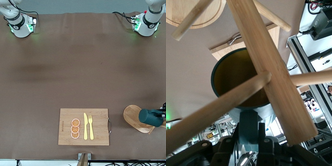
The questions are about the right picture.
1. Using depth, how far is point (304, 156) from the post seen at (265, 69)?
7.0 cm.
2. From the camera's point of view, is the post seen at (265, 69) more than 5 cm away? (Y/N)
Y.
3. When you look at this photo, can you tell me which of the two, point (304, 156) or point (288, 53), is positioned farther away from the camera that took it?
Point (288, 53).
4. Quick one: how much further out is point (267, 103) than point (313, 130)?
3.5 cm.
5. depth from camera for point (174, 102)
74.7 cm.
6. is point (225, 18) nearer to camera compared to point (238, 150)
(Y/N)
N.
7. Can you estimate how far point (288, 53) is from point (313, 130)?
66.7 cm.
